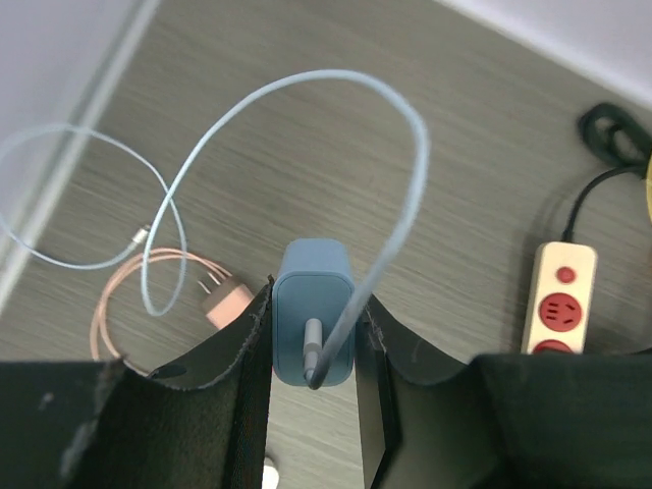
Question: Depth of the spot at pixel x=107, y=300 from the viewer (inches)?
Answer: 14.8 inches

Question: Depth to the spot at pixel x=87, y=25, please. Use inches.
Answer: 15.1 inches

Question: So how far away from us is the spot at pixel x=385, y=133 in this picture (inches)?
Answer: 16.2 inches

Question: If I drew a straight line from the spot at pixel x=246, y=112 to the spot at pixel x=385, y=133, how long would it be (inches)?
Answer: 5.6 inches

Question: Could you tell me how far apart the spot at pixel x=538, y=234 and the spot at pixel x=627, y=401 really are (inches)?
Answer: 17.2 inches

